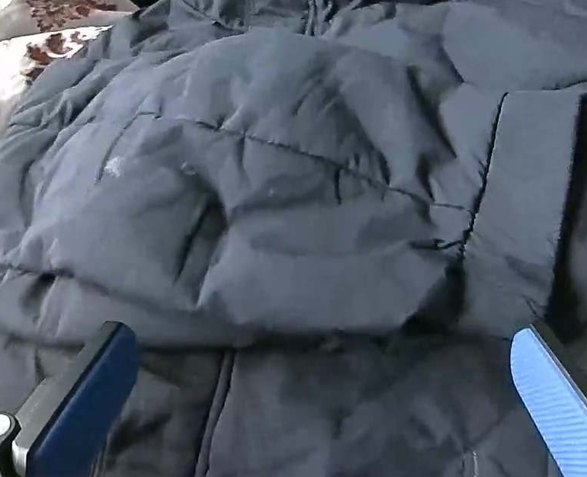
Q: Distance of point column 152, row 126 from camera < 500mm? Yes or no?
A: Yes
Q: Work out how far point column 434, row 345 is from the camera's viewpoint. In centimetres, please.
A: Its depth is about 19.7cm.
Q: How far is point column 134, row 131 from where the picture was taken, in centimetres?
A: Estimated at 23.8cm.
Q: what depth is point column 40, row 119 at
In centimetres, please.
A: Close to 33.8cm.
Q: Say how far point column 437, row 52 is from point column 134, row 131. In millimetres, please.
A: I get 175mm.
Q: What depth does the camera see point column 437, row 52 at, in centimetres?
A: About 24.3cm from the camera.
